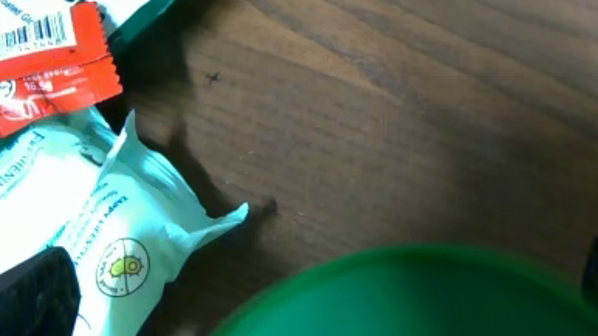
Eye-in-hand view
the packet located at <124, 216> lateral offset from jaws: 1.8 inches left.
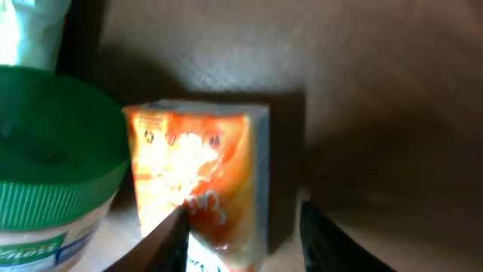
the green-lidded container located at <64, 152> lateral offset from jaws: 2.4 inches left.
